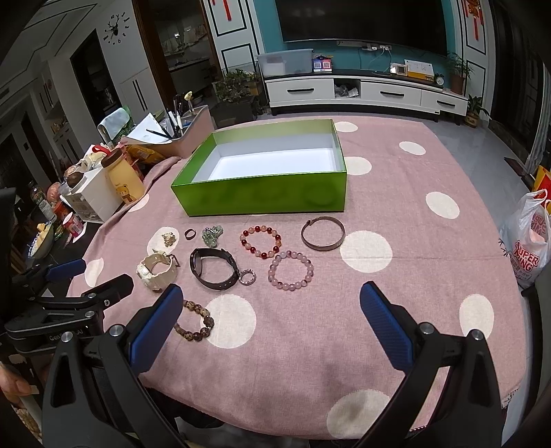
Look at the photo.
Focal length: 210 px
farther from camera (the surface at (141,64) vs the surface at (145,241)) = The surface at (141,64)
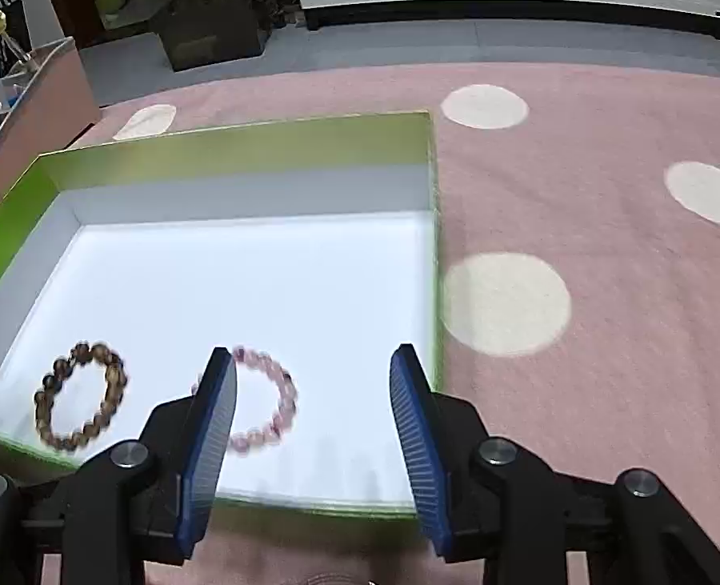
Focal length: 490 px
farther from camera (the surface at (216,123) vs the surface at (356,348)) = The surface at (216,123)
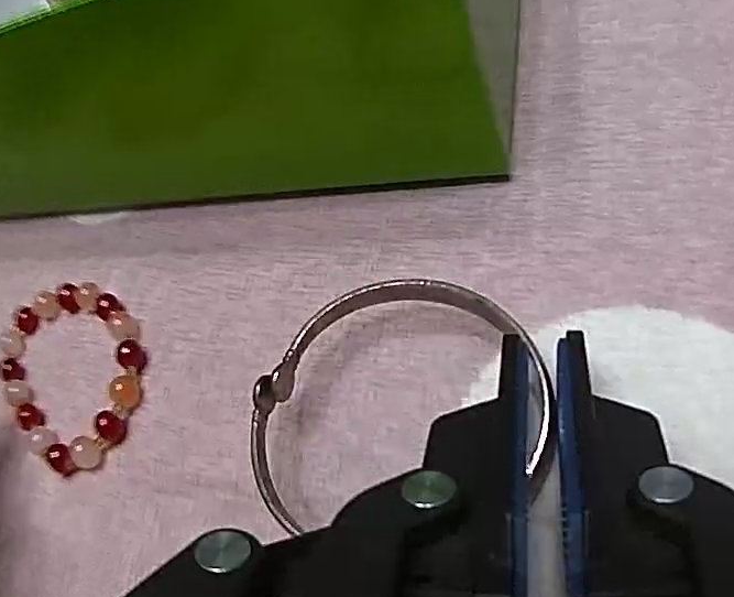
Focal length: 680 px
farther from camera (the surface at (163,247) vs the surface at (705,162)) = The surface at (163,247)
